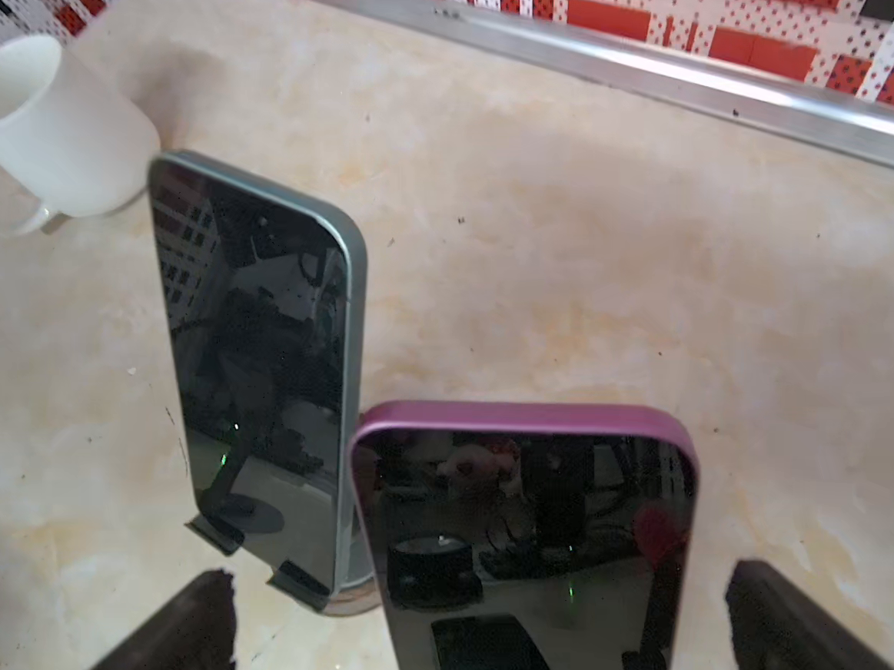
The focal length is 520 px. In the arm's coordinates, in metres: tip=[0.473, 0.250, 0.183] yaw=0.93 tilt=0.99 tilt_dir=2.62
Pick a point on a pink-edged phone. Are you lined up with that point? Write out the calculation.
Pink-edged phone: at (520, 505)
Where the gripper would land, going straight down: (502, 617)
Error right in the image ≈ 0.007 m
Error up in the image ≈ 0.019 m
Image right, in the arm's axes = (cos(yaw), sin(yaw)) = (cos(0.93), sin(0.93)) = (0.598, 0.802)
Image up, in the arm's axes = (-sin(yaw), cos(yaw)) = (-0.802, 0.598)
Move = error right · image right + error up · image up = 0.007 · (0.598, 0.802) + 0.019 · (-0.802, 0.598) = (-0.011, 0.017) m
New position = tip + move = (0.473, 0.250) + (-0.011, 0.017) = (0.462, 0.267) m
Distance to move = √((-0.011)² + 0.017²) = 0.02025 m
Lined up (within 0.02 m)? 0.02025 ≥ 0.02, so no
